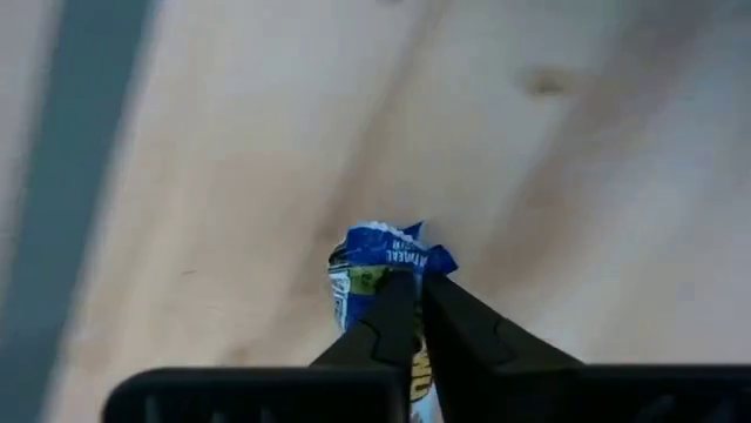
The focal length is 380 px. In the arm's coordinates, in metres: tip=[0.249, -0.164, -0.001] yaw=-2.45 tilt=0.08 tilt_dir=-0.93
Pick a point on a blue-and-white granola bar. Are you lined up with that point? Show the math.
Blue-and-white granola bar: pixel (373, 261)
Where the gripper would land: (412, 274)
Offset right in the picture ≈ -0.011 m
Offset up in the picture ≈ 0.008 m
Picture right, in the arm's axes = (cos(yaw), sin(yaw)) = (cos(-2.45), sin(-2.45)) = (-0.770, -0.638)
Picture up, in the arm's axes = (-sin(yaw), cos(yaw)) = (0.638, -0.770)
Move = offset right * picture right + offset up * picture up = -0.011 * (-0.770, -0.638) + 0.008 * (0.638, -0.770) = (0.014, 0.001) m
Target = tip + move = (0.249, -0.164) + (0.014, 0.001) = (0.263, -0.163) m
Length of the move = sqrt(0.014^2 + 0.001^2) = 0.014 m
Lined up (within 0.02 m)? 0.014 < 0.02, so yes
